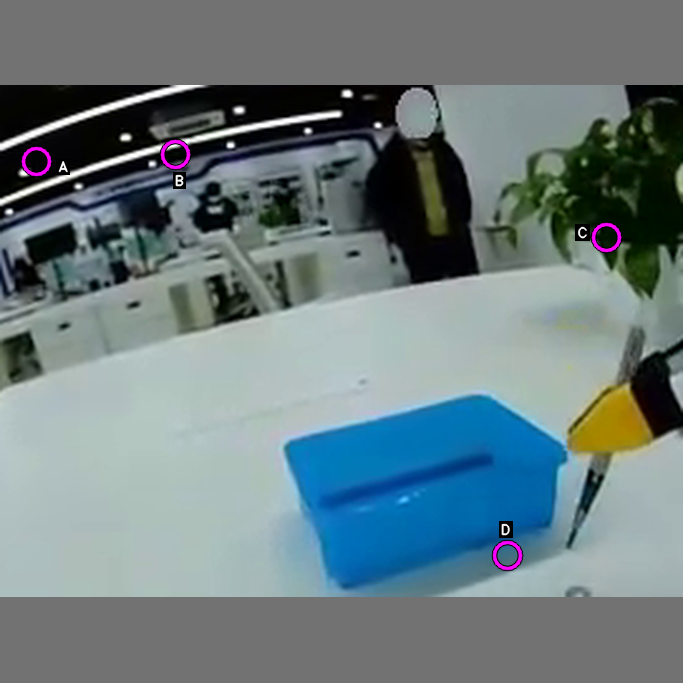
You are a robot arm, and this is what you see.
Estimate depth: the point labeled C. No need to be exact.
about 2 ft

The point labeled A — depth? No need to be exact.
about 15 ft

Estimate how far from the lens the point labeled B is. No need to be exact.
about 17 ft

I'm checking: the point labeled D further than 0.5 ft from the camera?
yep

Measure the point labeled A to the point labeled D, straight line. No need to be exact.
about 19 ft

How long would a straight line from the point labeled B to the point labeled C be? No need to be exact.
about 17 ft

